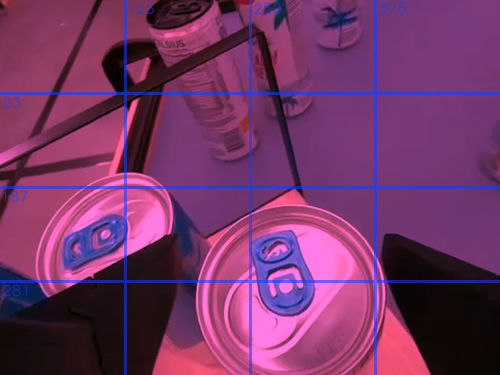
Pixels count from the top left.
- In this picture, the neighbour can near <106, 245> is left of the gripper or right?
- From what I can see, left.
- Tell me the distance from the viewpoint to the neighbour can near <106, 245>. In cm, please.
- The neighbour can near <106, 245> sits about 12.2 centimeters away.
